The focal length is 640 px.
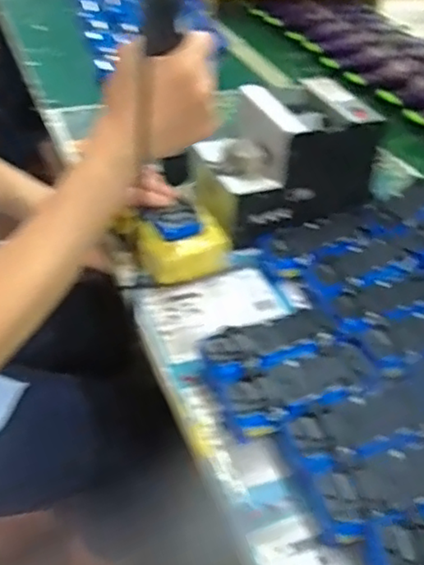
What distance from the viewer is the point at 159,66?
1.672 ft

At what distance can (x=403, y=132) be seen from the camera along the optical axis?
1011 millimetres

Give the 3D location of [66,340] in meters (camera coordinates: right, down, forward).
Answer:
(-0.212, 0.084, 0.956)

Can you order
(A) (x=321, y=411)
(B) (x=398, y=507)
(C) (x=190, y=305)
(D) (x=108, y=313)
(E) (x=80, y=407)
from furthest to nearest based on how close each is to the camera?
(D) (x=108, y=313) → (E) (x=80, y=407) → (C) (x=190, y=305) → (A) (x=321, y=411) → (B) (x=398, y=507)

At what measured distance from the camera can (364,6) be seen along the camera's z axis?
4.658 feet

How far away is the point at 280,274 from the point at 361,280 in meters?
0.09

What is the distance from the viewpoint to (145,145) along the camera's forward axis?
1.775 feet

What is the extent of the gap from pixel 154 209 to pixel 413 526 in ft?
1.32

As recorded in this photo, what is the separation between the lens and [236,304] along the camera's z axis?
0.67 metres

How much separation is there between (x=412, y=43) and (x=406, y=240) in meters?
0.74

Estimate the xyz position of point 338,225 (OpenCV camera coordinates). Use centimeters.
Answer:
(14.2, -6.4, 71.2)

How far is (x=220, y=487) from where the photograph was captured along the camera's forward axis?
50.9cm

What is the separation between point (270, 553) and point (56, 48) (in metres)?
1.05

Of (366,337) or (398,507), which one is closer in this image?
(398,507)

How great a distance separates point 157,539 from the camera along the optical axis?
116.2 cm

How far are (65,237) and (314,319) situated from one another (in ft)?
0.78

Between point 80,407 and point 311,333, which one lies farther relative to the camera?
point 80,407

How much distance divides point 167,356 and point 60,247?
6.44 inches

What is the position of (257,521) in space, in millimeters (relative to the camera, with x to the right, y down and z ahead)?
(34, 175, 485)

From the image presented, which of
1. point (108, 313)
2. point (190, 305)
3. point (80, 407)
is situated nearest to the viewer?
point (190, 305)

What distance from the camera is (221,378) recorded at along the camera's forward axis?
552mm

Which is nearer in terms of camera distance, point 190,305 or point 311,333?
point 311,333

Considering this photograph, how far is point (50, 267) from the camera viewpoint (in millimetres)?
509
